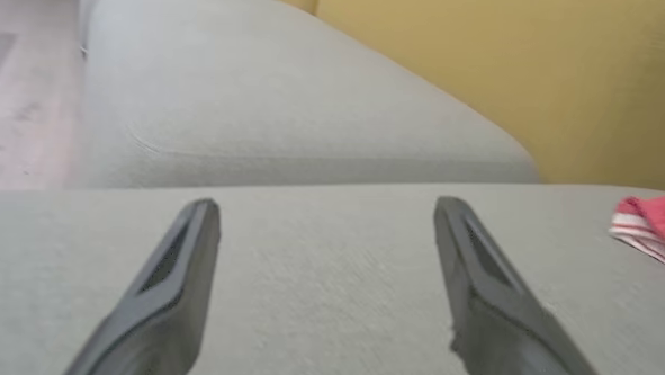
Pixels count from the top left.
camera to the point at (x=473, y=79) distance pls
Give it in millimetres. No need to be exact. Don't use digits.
Nine hundred thirty millimetres.

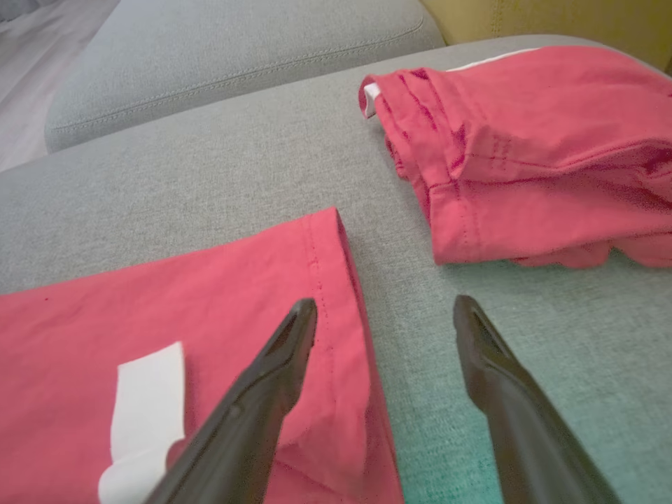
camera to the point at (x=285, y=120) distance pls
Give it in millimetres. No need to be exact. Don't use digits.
Two hundred fifty-nine millimetres.

